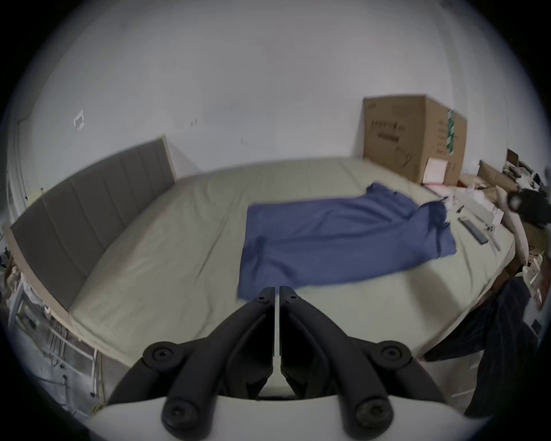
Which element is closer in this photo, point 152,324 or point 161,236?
point 152,324

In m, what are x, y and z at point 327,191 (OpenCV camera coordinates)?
(0.200, -0.117, 0.605)

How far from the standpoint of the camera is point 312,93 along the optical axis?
2.906ft

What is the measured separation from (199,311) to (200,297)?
0.03 metres

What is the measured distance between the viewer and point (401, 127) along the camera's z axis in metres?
0.65

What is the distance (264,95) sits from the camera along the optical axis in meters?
0.88

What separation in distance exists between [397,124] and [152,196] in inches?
59.61

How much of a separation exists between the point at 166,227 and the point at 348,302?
0.58 m

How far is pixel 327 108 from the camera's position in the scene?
949mm

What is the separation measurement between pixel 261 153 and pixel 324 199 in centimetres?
74.1

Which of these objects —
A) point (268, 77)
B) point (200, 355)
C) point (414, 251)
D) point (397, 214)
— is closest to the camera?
point (200, 355)

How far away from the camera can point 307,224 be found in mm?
431

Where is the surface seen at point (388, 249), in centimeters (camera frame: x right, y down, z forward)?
(25.9, 6.5, 31.6)

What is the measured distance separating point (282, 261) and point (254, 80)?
3.730 feet

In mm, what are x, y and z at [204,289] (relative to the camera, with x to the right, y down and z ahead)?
(-140, 134, 285)

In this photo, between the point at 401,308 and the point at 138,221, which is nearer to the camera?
the point at 401,308

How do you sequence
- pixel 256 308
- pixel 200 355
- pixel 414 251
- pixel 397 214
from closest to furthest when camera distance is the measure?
pixel 200 355 < pixel 256 308 < pixel 414 251 < pixel 397 214

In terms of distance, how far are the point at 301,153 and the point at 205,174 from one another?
70.4 centimetres

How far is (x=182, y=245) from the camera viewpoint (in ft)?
1.34

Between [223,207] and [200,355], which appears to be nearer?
[200,355]

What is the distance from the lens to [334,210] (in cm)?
47.1

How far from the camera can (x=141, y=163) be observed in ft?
2.27

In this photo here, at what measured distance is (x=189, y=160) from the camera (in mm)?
1062
